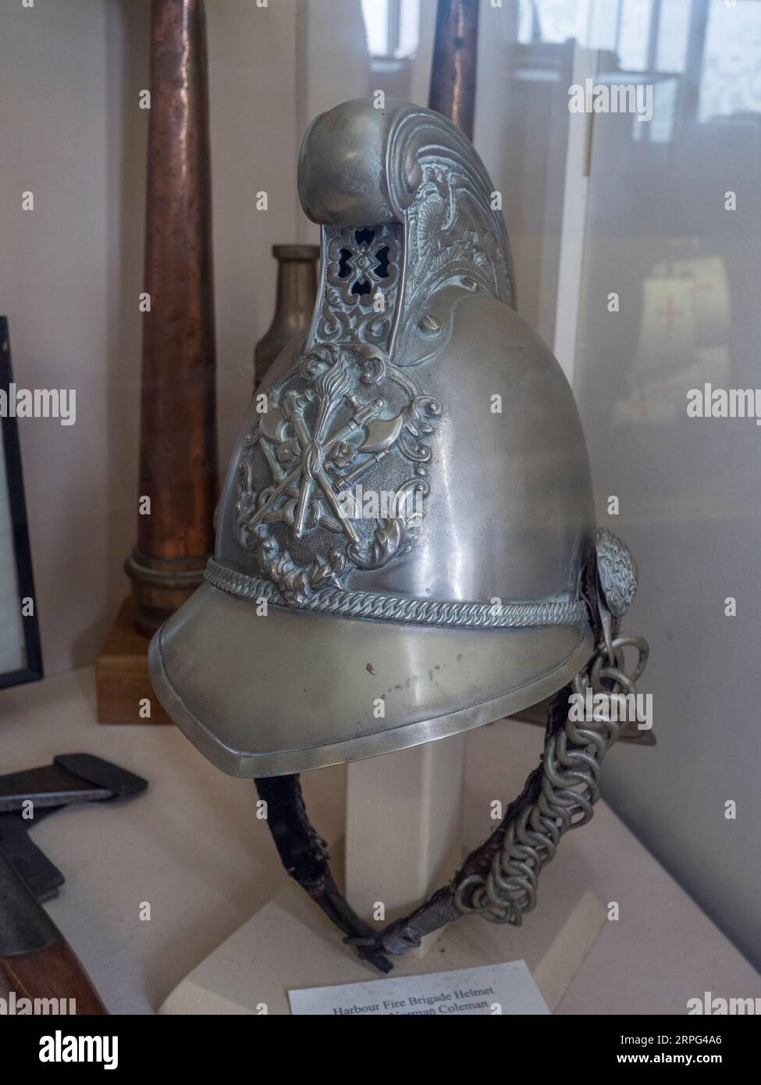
Which is nearer to us in this shot, the white display stand or the silver fire helmet? Answer: silver fire helmet
How far off is the chain chin strap at <524, 818> from the helmet brim at <342, 681>, in mm? Leave out the unit. Answer: 131
Distance of the white display stand at <404, 875> relative to the museum label card at <429, 995>, in mm? Leave out the unit. Answer: 66
